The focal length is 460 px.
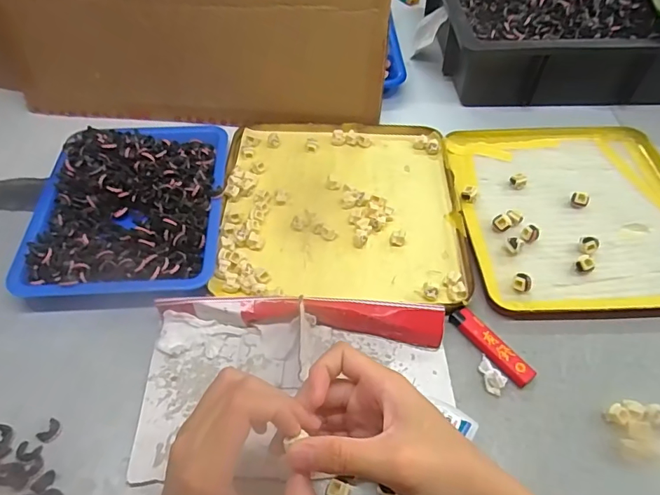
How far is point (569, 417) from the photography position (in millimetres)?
356

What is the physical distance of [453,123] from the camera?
60.1 cm

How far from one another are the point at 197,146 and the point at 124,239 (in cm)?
14.1

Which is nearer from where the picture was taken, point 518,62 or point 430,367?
point 430,367

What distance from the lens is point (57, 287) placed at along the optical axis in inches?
15.33

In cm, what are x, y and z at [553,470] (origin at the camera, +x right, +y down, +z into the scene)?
(16.2, 16.1, 33.6)

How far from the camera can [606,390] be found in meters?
0.369

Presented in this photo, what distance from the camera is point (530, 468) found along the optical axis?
13.26 inches

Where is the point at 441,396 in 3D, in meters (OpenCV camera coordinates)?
(0.087, 0.117, 0.364)

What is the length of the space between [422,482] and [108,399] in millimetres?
247

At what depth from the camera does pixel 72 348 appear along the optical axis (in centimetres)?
38.1

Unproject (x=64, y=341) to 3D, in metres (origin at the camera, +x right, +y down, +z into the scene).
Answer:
(-0.219, 0.077, 0.383)

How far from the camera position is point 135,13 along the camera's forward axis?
485mm

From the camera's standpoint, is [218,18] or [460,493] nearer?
[460,493]

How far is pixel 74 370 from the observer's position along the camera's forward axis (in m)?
0.371

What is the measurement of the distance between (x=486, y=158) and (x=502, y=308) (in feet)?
0.631

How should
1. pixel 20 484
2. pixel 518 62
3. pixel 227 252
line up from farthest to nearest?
1. pixel 518 62
2. pixel 227 252
3. pixel 20 484

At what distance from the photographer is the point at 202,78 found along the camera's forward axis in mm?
533

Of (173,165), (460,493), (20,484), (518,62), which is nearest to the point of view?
(460,493)

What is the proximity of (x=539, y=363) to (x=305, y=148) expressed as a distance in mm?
323

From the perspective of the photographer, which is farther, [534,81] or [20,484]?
[534,81]

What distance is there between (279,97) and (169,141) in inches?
5.33

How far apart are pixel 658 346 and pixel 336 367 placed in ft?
0.989
